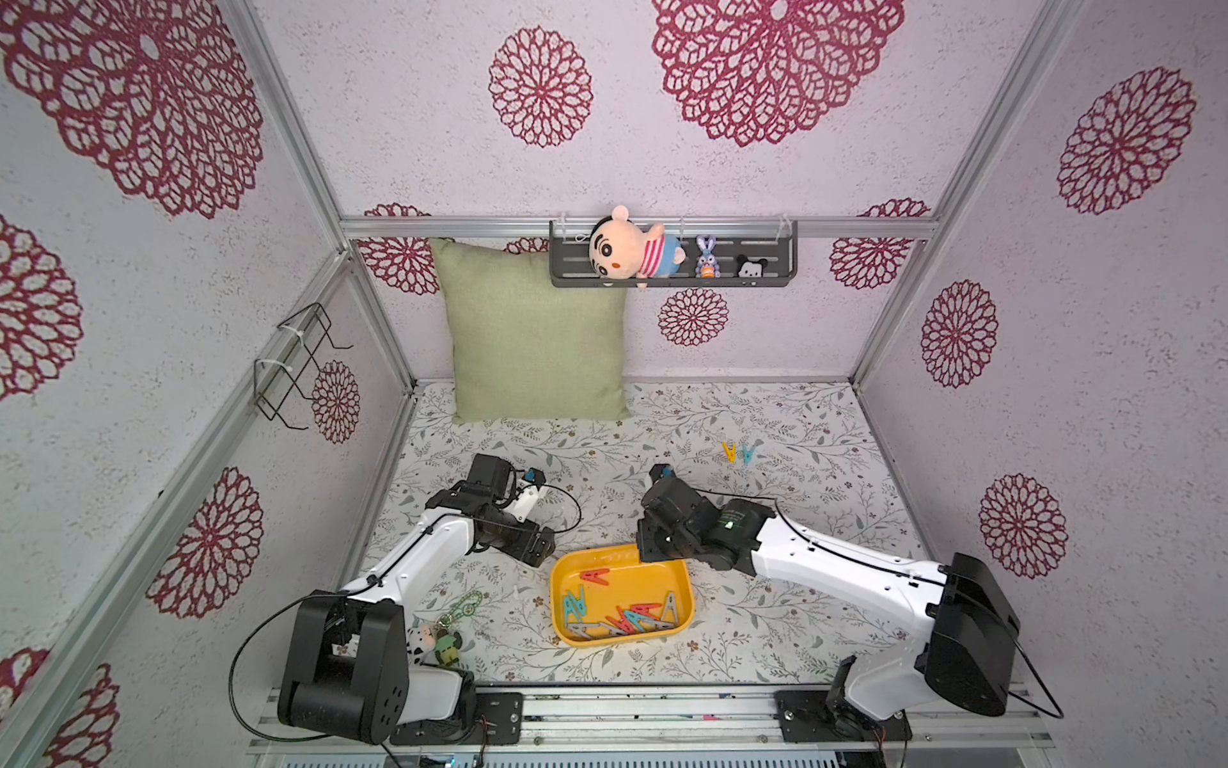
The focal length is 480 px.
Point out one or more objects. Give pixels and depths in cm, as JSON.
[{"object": "green cushion pillow", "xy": [568, 340], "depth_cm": 100.1}, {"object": "grey clothespin", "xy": [578, 628], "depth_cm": 83.6}, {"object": "plush keychain with green ring", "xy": [448, 641], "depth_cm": 82.0}, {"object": "grey clothespin", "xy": [671, 596], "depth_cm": 87.1}, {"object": "teal clothespin", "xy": [634, 620], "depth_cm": 84.5}]
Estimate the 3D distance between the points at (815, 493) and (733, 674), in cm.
42.7
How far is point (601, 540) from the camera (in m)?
0.963
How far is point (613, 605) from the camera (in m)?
0.874
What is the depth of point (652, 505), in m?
0.620
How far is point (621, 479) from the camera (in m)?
1.058
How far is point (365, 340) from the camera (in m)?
1.106
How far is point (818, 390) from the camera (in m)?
1.227
